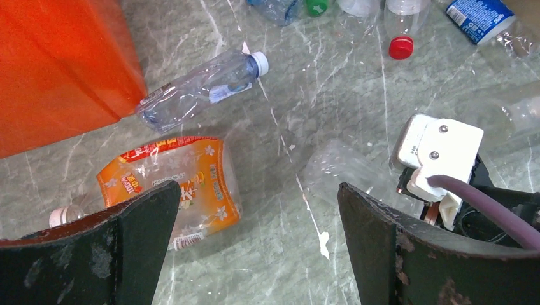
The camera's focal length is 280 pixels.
<question>Which side of the red cap located at (402, 44), right or left in the image, would need padding to protect it from a sideways knock against the bottle located at (223, 76)? Format: JSON</question>
<answer>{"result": "left"}</answer>
<question>To drag the red cap located at (402, 44) toward the middle of the image, which side of it do you hold, left or right? Format: JSON</question>
<answer>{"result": "left"}</answer>
